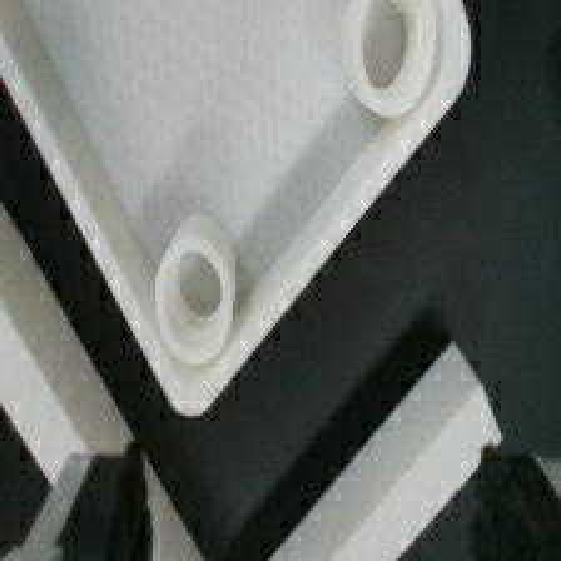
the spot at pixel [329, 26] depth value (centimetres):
18.0
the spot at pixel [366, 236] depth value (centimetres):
19.8
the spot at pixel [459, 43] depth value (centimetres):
15.0
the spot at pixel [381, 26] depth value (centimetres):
18.0
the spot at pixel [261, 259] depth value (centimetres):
19.8
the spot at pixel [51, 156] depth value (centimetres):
16.1
